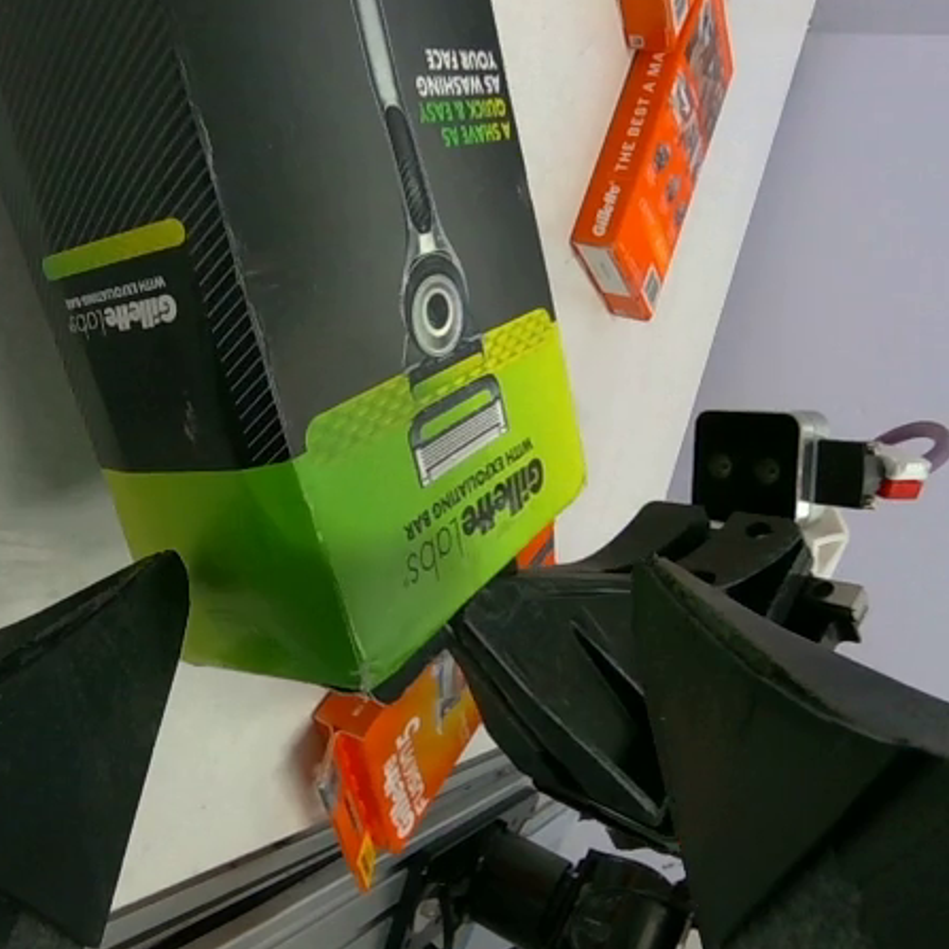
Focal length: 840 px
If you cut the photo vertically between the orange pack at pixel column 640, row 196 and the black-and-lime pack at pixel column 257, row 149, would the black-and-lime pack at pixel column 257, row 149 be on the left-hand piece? Yes
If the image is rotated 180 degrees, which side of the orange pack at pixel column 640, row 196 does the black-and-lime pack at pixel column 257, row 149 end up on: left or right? Right
